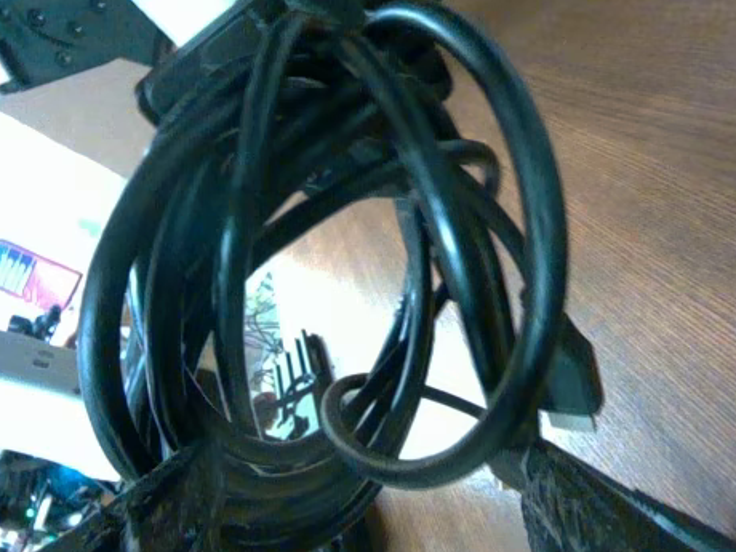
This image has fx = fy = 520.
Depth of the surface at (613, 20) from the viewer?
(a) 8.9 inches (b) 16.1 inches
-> b
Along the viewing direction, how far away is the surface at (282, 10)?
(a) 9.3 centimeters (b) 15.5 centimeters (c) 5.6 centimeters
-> b
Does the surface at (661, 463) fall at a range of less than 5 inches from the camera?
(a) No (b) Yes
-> a
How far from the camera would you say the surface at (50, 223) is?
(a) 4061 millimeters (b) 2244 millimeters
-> b
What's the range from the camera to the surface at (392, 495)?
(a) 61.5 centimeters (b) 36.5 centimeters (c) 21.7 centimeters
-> b
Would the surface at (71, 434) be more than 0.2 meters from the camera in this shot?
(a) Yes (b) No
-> a
